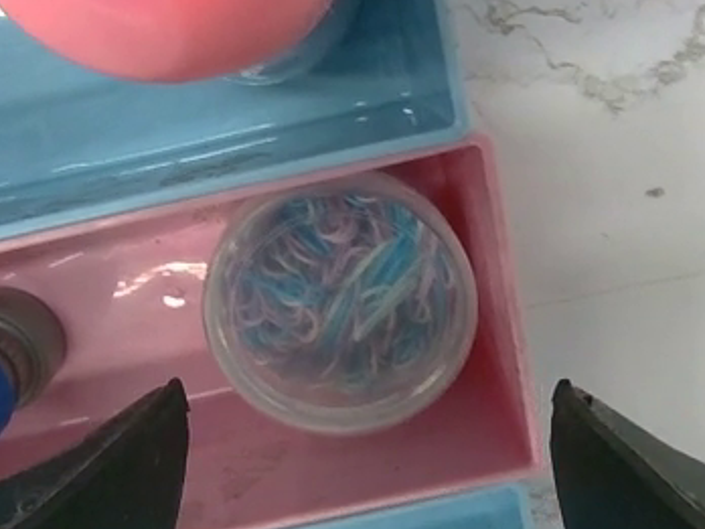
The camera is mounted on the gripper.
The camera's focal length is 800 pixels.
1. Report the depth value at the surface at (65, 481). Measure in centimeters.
9.8 centimeters
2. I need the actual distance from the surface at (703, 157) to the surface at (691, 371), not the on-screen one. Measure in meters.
0.068 meters
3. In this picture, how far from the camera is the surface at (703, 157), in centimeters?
22.2 centimeters
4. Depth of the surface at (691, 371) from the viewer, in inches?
9.6 inches
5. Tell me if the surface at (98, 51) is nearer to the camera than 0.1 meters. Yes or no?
yes
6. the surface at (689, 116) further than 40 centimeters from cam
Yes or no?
no
